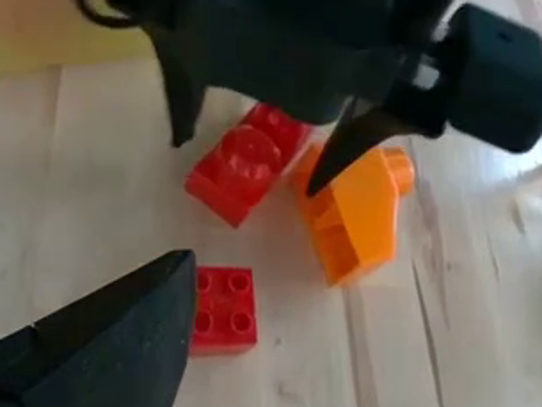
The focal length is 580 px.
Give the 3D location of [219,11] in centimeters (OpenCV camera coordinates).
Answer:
(-1.2, -4.4, 13.5)

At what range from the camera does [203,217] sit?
0.27 m

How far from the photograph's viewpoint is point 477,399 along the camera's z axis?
276mm

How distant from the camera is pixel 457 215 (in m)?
0.33

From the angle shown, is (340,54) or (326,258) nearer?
(340,54)

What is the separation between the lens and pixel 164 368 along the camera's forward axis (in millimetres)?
95

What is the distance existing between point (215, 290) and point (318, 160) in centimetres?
6.9

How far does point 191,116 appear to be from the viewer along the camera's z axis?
0.808ft

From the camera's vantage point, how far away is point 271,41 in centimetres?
13.7

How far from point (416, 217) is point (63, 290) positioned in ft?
0.58

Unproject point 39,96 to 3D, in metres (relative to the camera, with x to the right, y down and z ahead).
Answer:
(-0.101, -0.048, 0.272)

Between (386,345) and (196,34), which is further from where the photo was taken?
(386,345)

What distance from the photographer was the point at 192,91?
236mm

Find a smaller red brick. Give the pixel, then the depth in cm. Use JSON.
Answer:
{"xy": [223, 306], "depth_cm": 23.5}

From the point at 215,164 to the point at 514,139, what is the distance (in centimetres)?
12.6

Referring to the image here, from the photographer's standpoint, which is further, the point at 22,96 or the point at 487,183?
the point at 487,183

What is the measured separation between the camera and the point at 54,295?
0.24 meters
